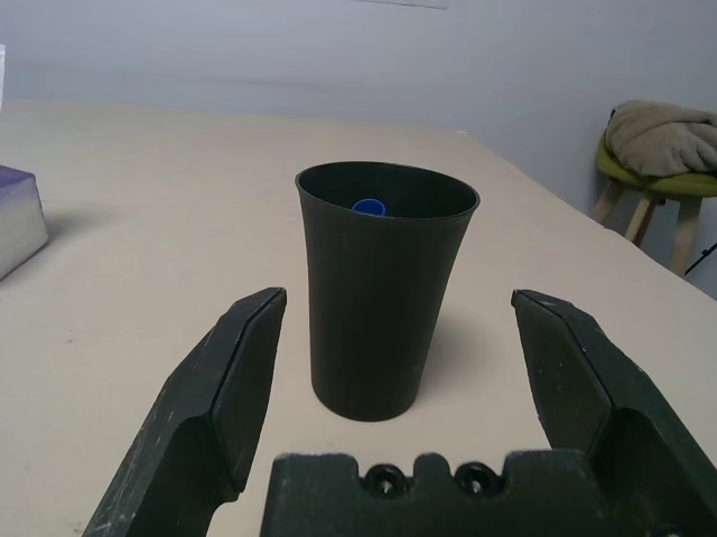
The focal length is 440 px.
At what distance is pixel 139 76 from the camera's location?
1198 mm

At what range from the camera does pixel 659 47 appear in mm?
1308

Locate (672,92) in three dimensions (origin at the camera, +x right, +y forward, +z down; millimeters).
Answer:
(1006, 1385, -560)

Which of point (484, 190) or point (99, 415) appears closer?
point (99, 415)

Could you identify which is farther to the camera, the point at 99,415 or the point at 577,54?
the point at 577,54

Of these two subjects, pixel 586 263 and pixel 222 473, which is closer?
pixel 222 473

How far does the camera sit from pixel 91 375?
0.780 ft

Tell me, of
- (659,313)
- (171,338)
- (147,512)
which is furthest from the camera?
(659,313)

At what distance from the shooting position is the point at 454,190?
0.219 metres

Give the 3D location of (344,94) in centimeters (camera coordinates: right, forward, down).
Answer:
(-3.1, 127.9, -50.7)

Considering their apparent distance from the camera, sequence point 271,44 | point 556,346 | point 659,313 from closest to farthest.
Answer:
point 556,346 → point 659,313 → point 271,44

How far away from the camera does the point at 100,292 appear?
0.310 m

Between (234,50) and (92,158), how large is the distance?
73.1 cm

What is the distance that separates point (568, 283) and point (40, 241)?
44.9cm

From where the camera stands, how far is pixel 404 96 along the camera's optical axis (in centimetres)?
130.3

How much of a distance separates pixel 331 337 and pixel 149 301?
0.537ft

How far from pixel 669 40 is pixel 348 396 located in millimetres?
1612

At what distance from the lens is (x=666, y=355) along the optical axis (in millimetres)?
303

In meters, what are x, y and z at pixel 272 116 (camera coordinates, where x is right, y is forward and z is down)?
(-0.191, 1.020, -0.352)

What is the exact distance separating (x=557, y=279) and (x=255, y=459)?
30.6cm

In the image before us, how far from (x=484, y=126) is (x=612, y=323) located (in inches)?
46.53

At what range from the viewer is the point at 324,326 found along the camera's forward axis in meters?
0.211

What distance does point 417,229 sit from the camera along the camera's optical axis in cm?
17.2
